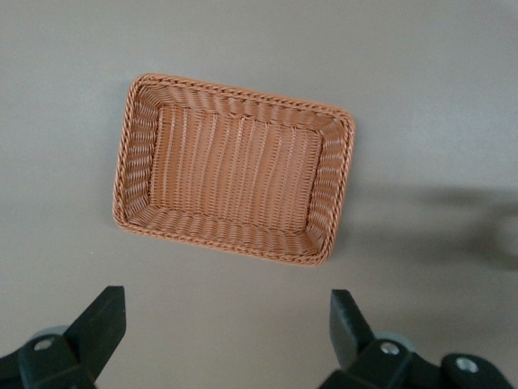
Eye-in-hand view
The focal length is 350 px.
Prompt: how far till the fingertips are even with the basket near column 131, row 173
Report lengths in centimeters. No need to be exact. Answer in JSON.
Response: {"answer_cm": 39}

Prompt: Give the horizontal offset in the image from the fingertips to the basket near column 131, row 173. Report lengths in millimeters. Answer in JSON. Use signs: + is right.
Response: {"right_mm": -178}

